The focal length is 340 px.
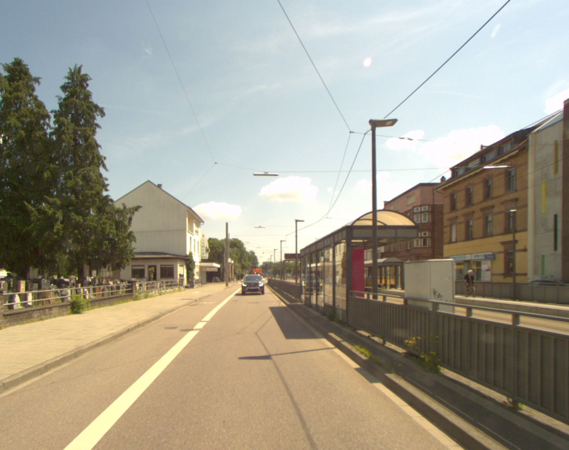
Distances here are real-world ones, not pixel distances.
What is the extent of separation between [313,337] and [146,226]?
40437 mm

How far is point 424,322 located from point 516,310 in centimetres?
1325

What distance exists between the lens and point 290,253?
96.6ft

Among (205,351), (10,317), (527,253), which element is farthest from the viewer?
(527,253)

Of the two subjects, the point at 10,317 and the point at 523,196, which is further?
the point at 523,196

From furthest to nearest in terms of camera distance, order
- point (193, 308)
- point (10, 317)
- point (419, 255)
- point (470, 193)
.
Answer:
point (419, 255), point (470, 193), point (193, 308), point (10, 317)

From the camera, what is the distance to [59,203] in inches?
787

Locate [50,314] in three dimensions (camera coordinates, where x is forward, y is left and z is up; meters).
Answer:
(10.03, 7.66, -2.86)

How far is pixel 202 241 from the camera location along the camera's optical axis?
53.0m

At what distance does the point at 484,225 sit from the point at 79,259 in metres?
37.9

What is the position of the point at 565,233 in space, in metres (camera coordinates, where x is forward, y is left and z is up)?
(28.73, -20.53, -0.98)

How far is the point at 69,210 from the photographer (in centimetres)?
1989

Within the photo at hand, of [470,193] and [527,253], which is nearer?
[527,253]

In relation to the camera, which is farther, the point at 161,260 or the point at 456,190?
the point at 456,190

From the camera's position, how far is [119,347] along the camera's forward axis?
24.8 feet

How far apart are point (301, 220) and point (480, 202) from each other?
87.3 feet

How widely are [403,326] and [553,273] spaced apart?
30.5 meters

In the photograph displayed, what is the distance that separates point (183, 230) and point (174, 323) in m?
33.2

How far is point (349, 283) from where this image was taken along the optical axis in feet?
29.0

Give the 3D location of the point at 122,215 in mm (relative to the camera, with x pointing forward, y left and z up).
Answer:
(22643, 11173, 594)

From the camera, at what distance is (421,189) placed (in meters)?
52.4

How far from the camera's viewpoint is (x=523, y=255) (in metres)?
32.7

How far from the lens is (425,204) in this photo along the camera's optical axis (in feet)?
170
